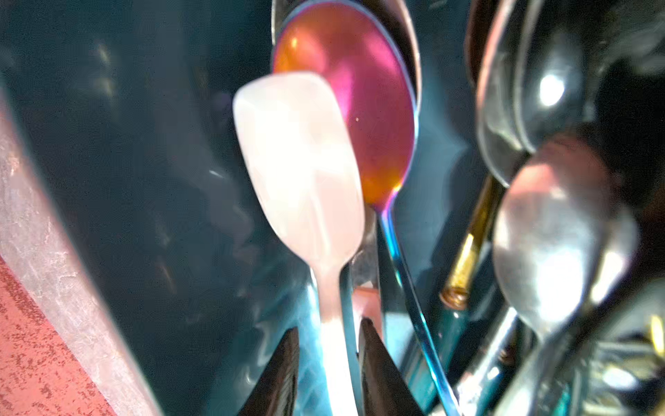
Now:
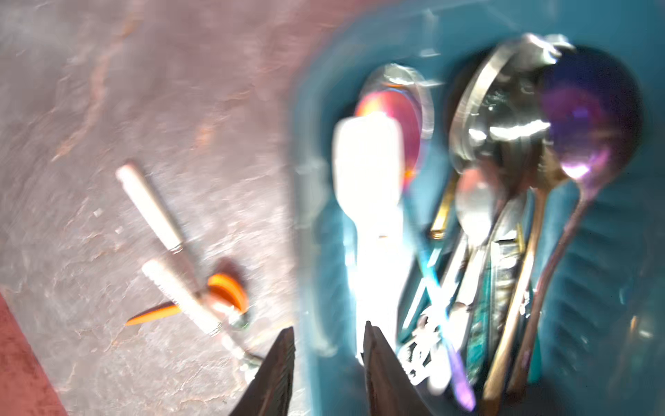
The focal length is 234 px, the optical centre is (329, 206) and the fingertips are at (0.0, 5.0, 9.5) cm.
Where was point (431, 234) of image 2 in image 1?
[445, 295]
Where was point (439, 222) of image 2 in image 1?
[461, 272]
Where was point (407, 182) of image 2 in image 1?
[383, 203]
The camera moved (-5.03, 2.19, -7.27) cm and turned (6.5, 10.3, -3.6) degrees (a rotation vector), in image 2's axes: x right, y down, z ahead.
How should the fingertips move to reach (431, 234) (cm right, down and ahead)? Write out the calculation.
Same point in image 1: (445, 295)
Lens distortion: small
With the camera's turn undone = (445, 295) rotated by (-6.5, -10.3, 3.6) degrees = (394, 325)
Shift in y = 325 - 234 = 91 px
Pixels from centre = 325 - 206 = 119 px
Depth = (focal length × move down - pixels from centre × move ahead) / shift = (234 × 2.19 - 119 × (-7.27)) / 91 = (512.46 - (-865.13)) / 91 = 1377.59 / 91 = 15.1 cm
Right of the camera = (x - centre x) × depth / focal length = (431 - 329) × 15.1 / 234 = 6.6 cm
Down from the camera = (y - centre y) × depth / focal length = (234 - 206) × 15.1 / 234 = 1.8 cm
From the fingertips = (right, down, depth) - fingertips = (6.6, 1.8, 15.1) - (0.0, 5.0, 9.5) = (6.6, -3.2, 5.6) cm
Would the fingertips close on that exact spot? no
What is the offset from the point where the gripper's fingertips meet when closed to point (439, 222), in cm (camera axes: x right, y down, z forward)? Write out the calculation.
Same point in image 1: (461, 272)
Lens distortion: small
With the camera's turn undone = (461, 272) rotated by (-6.5, -10.3, 3.6) degrees = (409, 302)
Shift in y = 302 - 222 = 80 px
Pixels from centre = 302 - 206 = 96 px
Depth = (focal length × move down - pixels from centre × move ahead) / shift = (234 × 2.19 - 96 × (-7.27)) / 80 = (512.46 - (-697.92)) / 80 = 1210.38 / 80 = 15.1 cm
Right of the camera = (x - centre x) × depth / focal length = (439 - 329) × 15.1 / 234 = 7.1 cm
Down from the camera = (y - centre y) × depth / focal length = (222 - 206) × 15.1 / 234 = 1.0 cm
From the fingertips = (right, down, depth) - fingertips = (7.1, 1.0, 15.1) - (0.0, 5.0, 9.5) = (7.1, -4.0, 5.6) cm
Would the fingertips close on that exact spot? no
